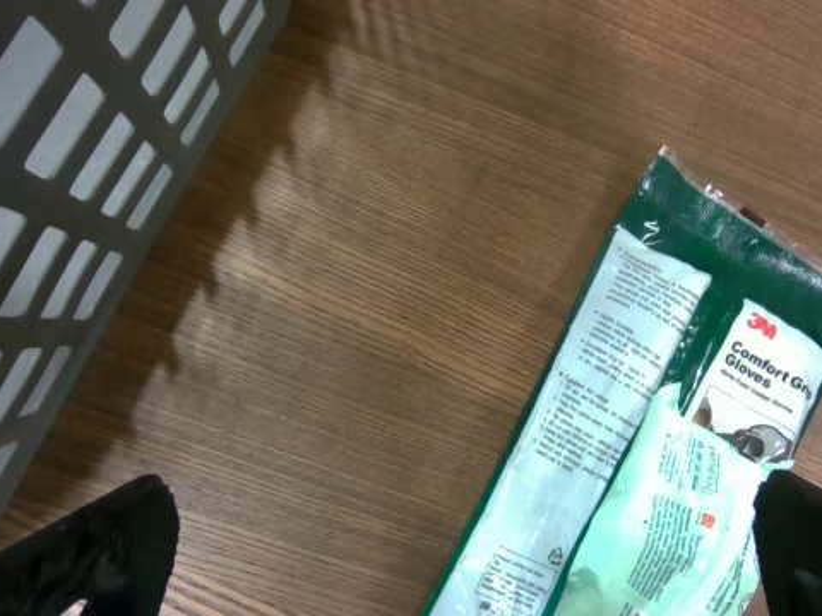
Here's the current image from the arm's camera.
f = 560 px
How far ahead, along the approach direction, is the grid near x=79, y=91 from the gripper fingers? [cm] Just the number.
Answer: 7.3
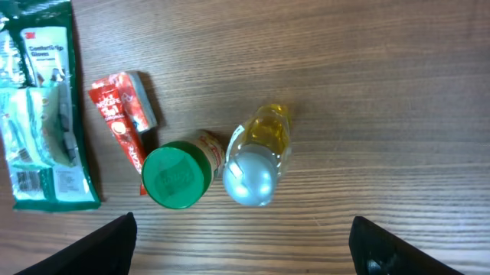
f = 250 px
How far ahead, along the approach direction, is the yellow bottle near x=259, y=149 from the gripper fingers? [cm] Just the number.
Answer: 5.8
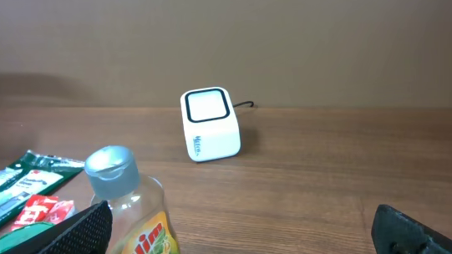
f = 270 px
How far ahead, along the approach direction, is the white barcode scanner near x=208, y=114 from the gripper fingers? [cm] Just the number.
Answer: 35.0
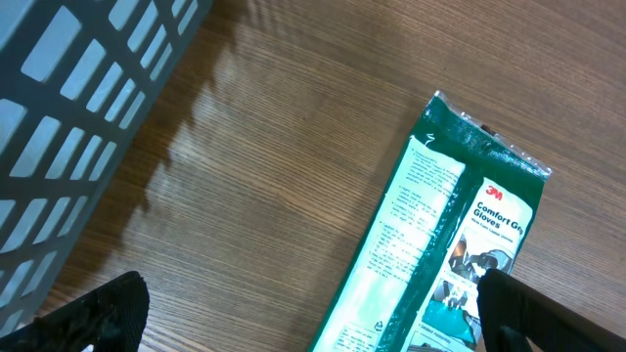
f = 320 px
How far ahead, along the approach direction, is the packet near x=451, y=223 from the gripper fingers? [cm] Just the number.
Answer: 15.0
